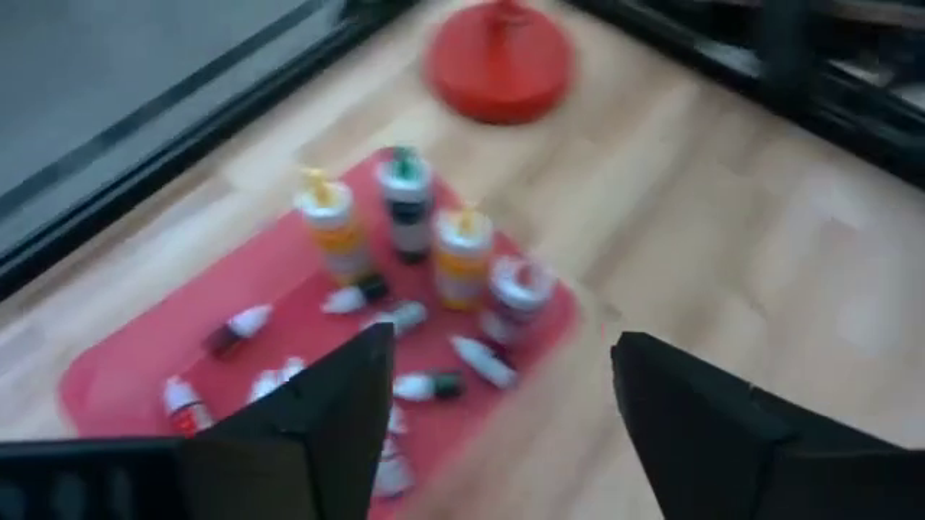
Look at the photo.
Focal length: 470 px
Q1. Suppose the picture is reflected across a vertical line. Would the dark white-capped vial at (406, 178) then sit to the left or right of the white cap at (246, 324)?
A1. left

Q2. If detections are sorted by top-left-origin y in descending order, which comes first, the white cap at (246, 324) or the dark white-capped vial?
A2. the white cap

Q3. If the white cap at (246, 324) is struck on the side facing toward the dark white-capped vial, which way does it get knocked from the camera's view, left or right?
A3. left

